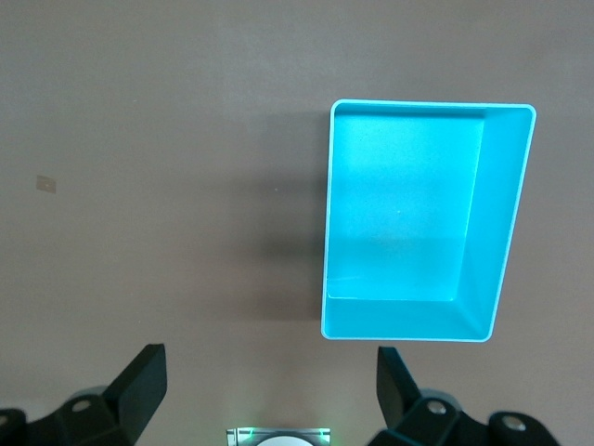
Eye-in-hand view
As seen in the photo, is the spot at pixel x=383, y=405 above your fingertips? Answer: No.
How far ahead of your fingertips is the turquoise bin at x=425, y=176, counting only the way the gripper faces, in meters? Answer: 0.386m.
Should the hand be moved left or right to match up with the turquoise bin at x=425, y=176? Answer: Right.
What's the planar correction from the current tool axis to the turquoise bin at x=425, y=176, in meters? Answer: Right 0.204m, up 0.088m.
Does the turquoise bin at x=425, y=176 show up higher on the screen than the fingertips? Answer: Yes.
